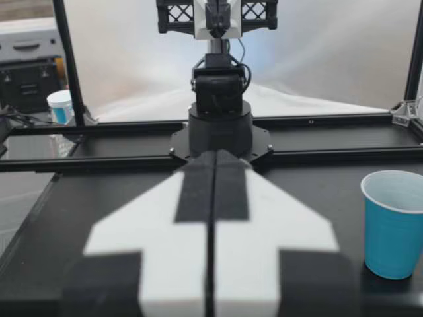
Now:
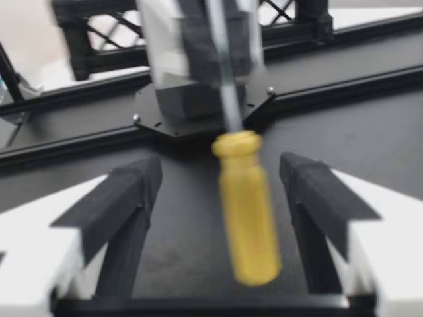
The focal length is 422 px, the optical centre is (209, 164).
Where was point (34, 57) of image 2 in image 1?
[99, 96]
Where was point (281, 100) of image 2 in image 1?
[277, 155]
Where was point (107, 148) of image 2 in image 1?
[146, 168]
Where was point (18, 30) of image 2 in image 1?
[94, 75]
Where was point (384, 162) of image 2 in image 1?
[340, 204]
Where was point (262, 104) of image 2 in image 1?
[263, 155]
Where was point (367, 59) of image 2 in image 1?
[344, 138]
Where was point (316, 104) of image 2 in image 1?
[301, 162]
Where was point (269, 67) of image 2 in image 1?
[272, 132]
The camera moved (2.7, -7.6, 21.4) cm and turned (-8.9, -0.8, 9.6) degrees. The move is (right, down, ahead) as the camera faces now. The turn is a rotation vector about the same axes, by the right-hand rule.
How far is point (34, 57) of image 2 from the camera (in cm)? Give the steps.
Same point in image 1: (99, 96)
Lens distortion: small
Corrected for the turn = (99, 96) rotated by (8.9, 0.8, -9.6) degrees = (86, 47)
Disparity in x = 86 - 34 = 52 px
Pixels from centre = 86 - 209 = -123 px
Depth = (focal length * move right - pixels from centre * move ahead) / disparity = (422 * 2.7 - (-123) * 21.4) / 52 = (1139.4 - (-2632.2)) / 52 = 3771.6 / 52 = 72.5 cm
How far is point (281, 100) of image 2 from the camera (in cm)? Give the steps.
Same point in image 1: (277, 155)
Lens distortion: small
Corrected for the turn = (277, 155) rotated by (8.9, 0.8, -9.6) degrees = (276, 77)
Disparity in y = 77 - 100 = -23 px
Pixels from centre = 77 - 164 = -87 px
Depth = (focal length * move down - pixels from centre * move ahead) / disparity = (422 * (-7.6) - (-87) * 21.4) / (-23) = (-3207.2 - (-1861.8)) / (-23) = -1345.4 / (-23) = 58.5 cm
